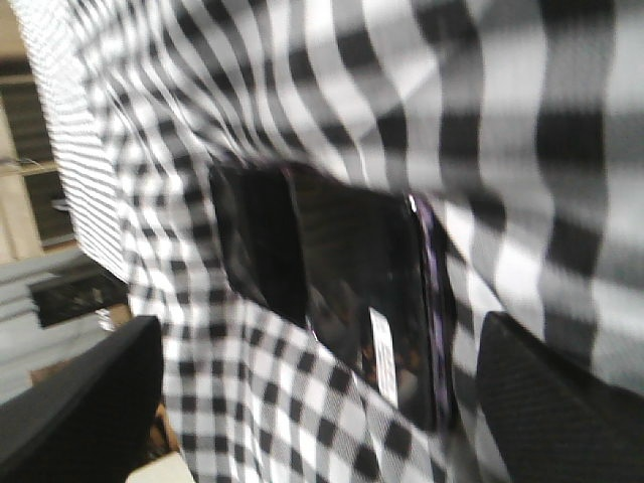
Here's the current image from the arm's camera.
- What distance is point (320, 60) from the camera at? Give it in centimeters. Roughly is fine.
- 12 cm
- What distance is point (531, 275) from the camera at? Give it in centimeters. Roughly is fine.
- 11 cm
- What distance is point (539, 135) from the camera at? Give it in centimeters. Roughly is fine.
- 9 cm
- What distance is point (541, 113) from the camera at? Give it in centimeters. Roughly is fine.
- 9 cm
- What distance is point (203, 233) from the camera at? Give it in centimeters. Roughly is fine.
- 29 cm
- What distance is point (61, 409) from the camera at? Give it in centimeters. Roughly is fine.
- 8 cm
